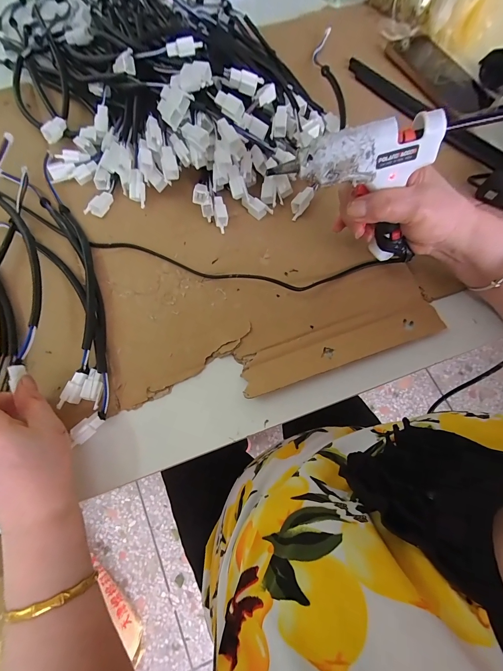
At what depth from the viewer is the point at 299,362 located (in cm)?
29.2

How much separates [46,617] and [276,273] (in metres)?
0.350

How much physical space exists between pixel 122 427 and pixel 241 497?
15.0 centimetres

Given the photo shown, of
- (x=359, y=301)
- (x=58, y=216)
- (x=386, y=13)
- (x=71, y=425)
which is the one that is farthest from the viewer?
(x=386, y=13)

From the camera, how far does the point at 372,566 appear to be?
4.89 inches

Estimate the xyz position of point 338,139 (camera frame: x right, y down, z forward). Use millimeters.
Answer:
(61, -134, 233)

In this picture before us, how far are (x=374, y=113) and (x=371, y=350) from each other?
0.378 m

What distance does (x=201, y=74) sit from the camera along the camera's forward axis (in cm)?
35.8

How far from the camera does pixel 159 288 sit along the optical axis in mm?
328

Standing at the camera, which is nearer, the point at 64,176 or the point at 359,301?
the point at 359,301

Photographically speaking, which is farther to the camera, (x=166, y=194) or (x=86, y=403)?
(x=166, y=194)

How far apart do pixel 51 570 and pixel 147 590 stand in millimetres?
923

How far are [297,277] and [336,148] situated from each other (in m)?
0.126

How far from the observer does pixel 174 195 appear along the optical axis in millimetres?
383

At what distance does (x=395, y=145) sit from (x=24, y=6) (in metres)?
0.709

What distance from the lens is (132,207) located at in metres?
0.376

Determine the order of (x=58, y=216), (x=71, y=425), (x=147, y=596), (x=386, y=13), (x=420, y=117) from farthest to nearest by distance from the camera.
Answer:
(x=147, y=596)
(x=386, y=13)
(x=58, y=216)
(x=71, y=425)
(x=420, y=117)

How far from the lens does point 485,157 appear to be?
412 mm

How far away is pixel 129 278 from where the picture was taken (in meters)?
0.332

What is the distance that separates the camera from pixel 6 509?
180 millimetres

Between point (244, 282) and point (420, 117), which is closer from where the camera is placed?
point (420, 117)

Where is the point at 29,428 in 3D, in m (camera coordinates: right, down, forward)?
(-0.170, 0.074, 0.207)

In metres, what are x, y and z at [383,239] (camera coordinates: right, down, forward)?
(0.122, -0.083, 0.290)
